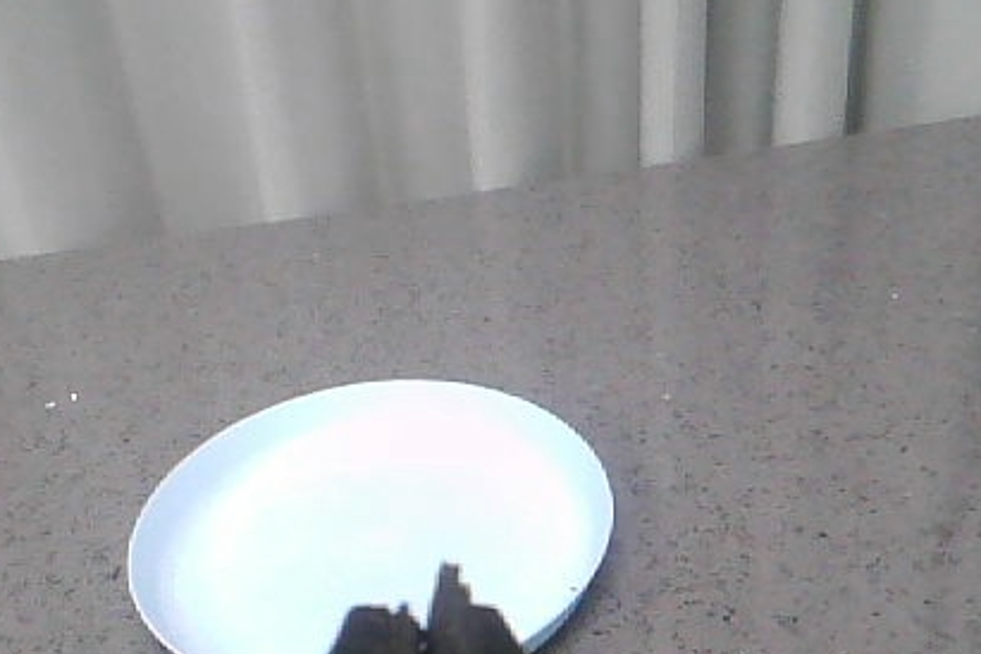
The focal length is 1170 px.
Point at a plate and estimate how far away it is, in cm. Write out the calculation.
Pixel: (323, 507)
Edges: (129, 587), (607, 480)
Size in the image = √((607 − 129)² + (587 − 480)²) = 490 px
Physical size ≈ 18.4 cm
Depth = focal length × physical size / size in the image = 1170 × 18.4 / 490 = 43.9 cm
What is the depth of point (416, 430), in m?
0.51
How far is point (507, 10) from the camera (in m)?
0.69
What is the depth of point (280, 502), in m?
0.49
